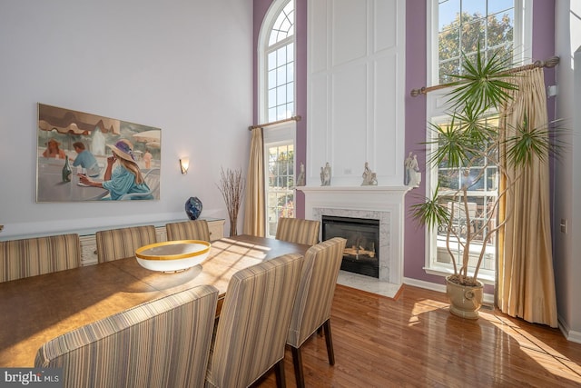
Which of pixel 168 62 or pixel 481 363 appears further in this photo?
pixel 168 62

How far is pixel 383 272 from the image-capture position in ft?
10.9

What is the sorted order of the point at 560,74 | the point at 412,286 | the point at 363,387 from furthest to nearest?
the point at 412,286, the point at 560,74, the point at 363,387

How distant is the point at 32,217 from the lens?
260 centimetres

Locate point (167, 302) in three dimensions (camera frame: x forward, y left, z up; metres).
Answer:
(0.76, 0.38, -0.34)

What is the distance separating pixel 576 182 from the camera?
2033 millimetres

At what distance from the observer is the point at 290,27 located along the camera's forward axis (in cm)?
461

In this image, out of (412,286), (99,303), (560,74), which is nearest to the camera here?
(99,303)

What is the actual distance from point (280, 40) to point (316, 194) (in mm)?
3150

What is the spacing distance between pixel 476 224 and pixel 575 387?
66.0 inches

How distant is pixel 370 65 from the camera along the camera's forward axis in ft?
11.3

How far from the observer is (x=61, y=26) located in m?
2.76

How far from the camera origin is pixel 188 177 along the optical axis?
396 centimetres

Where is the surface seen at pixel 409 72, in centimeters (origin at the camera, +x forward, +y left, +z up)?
(321, -157, 160)

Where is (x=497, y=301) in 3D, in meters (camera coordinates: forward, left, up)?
(2.62, -2.22, -1.15)

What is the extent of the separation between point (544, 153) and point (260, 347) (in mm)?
3015

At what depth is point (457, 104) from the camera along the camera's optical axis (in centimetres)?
282

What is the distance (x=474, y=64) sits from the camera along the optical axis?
2906 mm

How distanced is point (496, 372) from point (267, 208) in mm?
3801

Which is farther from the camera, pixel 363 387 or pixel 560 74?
pixel 560 74

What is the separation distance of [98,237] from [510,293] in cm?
383

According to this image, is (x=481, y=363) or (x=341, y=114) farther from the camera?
(x=341, y=114)

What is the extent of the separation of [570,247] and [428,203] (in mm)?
1116
